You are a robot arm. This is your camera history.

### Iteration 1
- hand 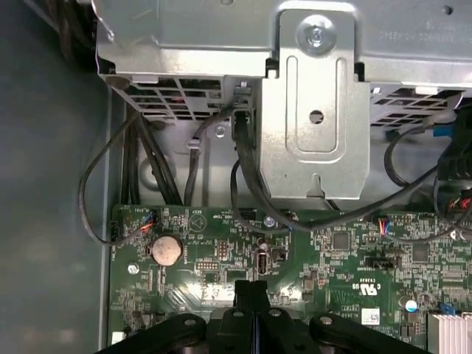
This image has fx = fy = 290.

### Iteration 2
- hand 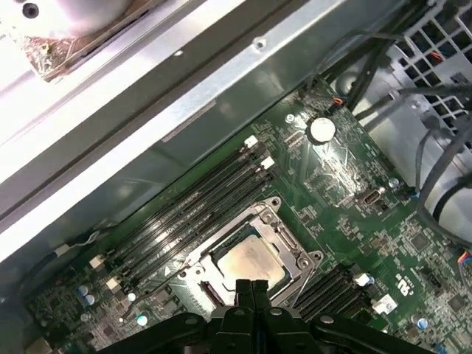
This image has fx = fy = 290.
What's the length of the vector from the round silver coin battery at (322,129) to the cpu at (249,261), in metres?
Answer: 0.119
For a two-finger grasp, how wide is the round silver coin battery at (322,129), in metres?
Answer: 0.024
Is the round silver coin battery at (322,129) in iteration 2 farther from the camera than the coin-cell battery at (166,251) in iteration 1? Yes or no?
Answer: yes
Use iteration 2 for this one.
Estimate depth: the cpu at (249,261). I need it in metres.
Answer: 0.227
